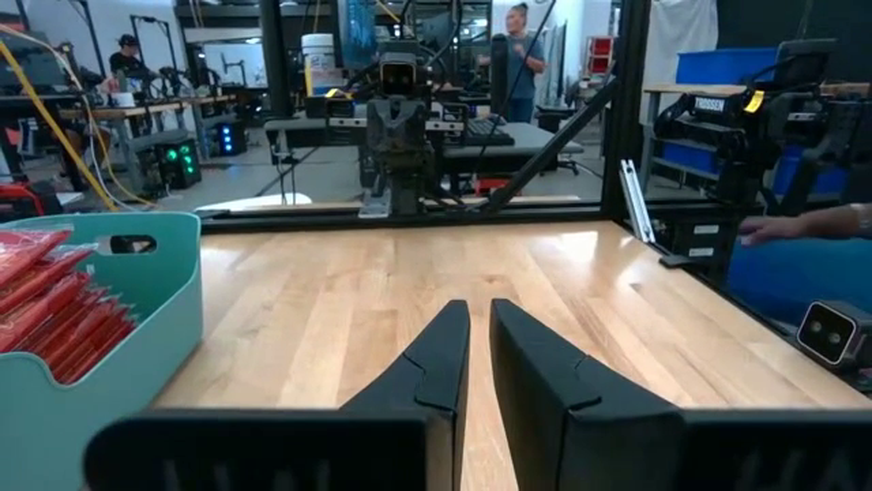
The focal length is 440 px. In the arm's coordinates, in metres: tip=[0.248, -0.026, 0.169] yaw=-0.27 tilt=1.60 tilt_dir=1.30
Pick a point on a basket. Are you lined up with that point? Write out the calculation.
Basket: at (52, 413)
Where the gripper would land if lowered vertically: below the picture
Offset right in the picture ≈ -0.227 m
Offset up in the picture ≈ 0.102 m
Picture right, in the arm's axes = (cos(yaw), sin(yaw)) = (cos(-0.27), sin(-0.27)) = (0.964, -0.267)
Picture up, in the arm's axes = (-sin(yaw), cos(yaw)) = (0.267, 0.964)
Move = offset right × picture right + offset up × picture up = -0.227 × (0.964, -0.267) + 0.102 × (0.267, 0.964) = (-0.192, 0.159) m
Goal = tip + move = (0.248, -0.026) + (-0.192, 0.159) = (0.056, 0.133) m
Length of the move = √((-0.192)² + 0.159²) = 0.249 m
Lined up (within 0.02 m)? 0.249 ≥ 0.02, so no
